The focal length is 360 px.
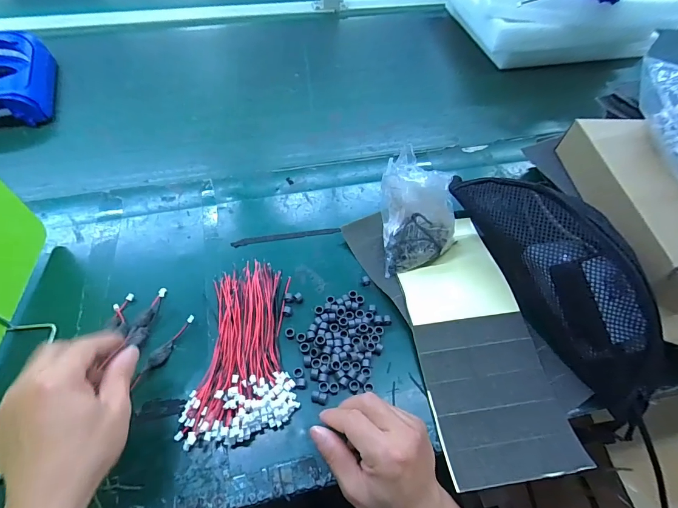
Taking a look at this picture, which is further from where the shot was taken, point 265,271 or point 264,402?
point 265,271

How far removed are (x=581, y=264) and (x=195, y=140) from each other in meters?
0.536

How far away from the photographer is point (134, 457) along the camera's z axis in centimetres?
31.6

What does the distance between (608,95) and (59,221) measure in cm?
78.4

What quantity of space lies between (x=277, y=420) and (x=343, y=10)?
84.1 cm

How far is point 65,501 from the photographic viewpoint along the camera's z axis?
0.730 feet

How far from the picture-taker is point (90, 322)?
389mm

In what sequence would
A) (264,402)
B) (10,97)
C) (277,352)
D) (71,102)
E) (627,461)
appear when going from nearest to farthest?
(264,402) → (277,352) → (627,461) → (10,97) → (71,102)

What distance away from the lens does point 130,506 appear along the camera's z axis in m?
0.296

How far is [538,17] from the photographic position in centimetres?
60.0

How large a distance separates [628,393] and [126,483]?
45.3cm

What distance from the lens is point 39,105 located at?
1.823 feet

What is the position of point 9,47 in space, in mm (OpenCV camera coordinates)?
(-543, -340, 594)

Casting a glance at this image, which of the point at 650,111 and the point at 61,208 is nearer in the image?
the point at 650,111

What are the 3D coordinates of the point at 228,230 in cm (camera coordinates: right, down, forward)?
(-14.3, -3.1, 46.7)

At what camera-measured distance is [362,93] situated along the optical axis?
26.79 inches

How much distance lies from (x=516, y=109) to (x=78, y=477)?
0.785 meters

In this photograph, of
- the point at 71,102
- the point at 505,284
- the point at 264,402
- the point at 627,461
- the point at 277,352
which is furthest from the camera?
the point at 71,102

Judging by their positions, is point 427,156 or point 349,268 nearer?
point 349,268

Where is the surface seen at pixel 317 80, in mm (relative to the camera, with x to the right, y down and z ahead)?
(-41, -323, 672)

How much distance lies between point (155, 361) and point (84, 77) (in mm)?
557

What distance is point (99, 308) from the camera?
1.302 feet

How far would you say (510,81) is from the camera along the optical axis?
28.91 inches
